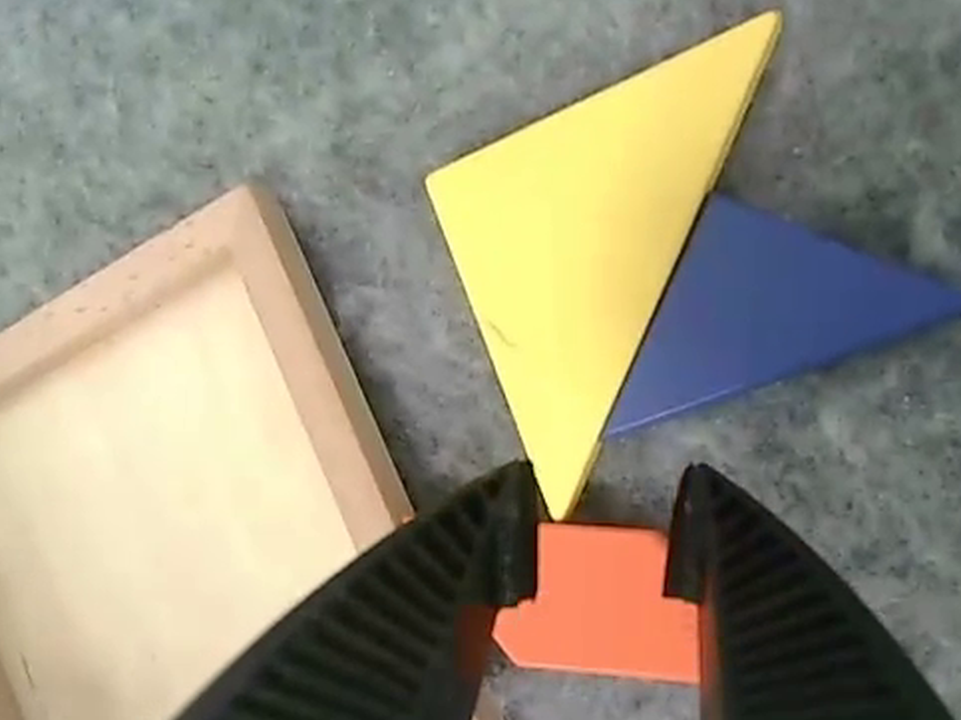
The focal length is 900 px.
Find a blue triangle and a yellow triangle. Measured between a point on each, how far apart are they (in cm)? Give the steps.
Blue triangle: at (768, 301), depth ≈ 15.1 cm
Yellow triangle: at (566, 219), depth ≈ 16.2 cm
Difference across the image ≈ 3.7 cm
Depth difference = 16.2 - 15.1 = 1.1 cm
Straight-line distance = √(difference across the image² + depth difference²) = √(3.7² + 1.1²) = 3.9 cm
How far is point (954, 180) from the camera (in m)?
0.150
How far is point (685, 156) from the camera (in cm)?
15.5
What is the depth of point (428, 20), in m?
0.176
